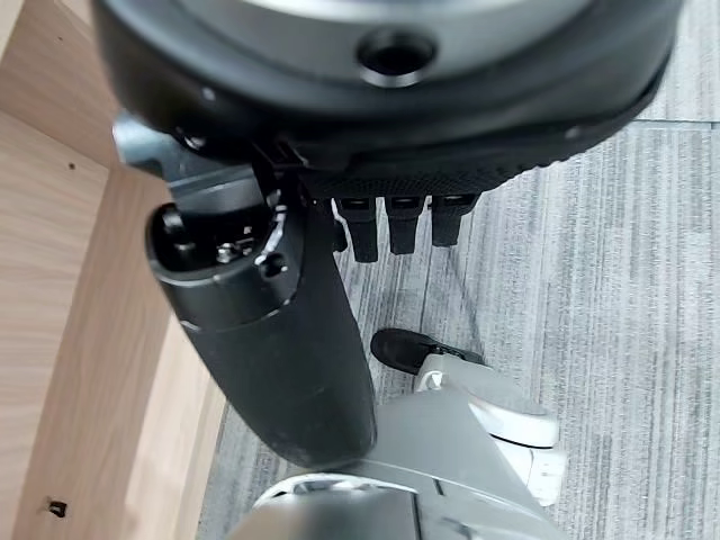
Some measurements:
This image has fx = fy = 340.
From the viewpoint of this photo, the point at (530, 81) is 4.6 cm away.
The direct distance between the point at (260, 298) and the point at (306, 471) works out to 9.8 cm.
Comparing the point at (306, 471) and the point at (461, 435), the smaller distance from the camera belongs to the point at (306, 471).
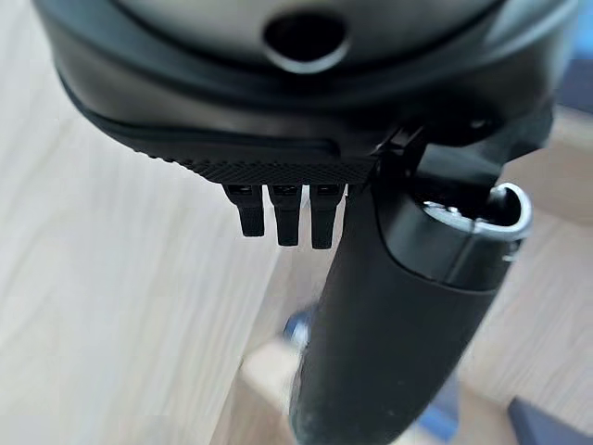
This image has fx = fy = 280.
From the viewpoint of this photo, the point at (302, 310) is 48.4 cm away.
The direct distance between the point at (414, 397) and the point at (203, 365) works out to 33.5 cm.
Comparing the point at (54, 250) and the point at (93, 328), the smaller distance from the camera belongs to the point at (54, 250).
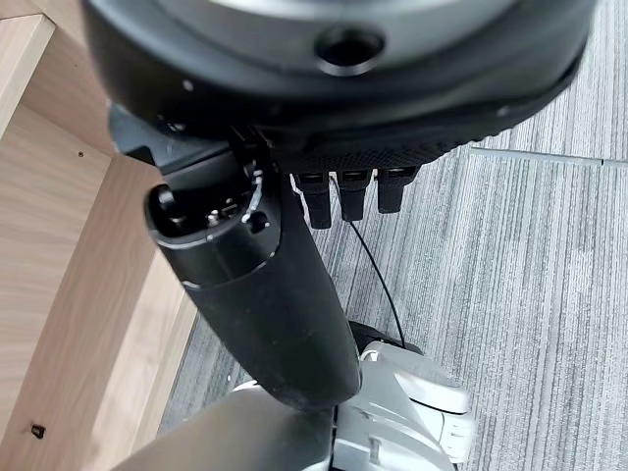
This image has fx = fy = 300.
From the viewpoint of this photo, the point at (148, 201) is 6.6 cm away.
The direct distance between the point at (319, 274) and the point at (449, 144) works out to 4.6 cm.
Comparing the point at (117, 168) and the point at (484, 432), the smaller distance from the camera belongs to the point at (484, 432).
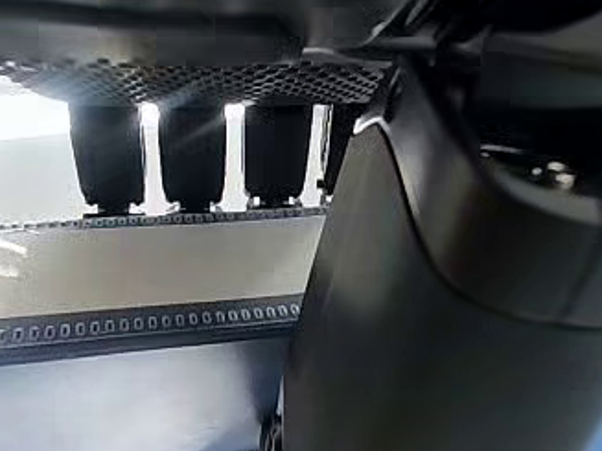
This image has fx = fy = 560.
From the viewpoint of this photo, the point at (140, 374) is 9.7 cm away.
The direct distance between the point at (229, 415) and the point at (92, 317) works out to 3.2 cm.
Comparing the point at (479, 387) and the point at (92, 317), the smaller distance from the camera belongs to the point at (479, 387).
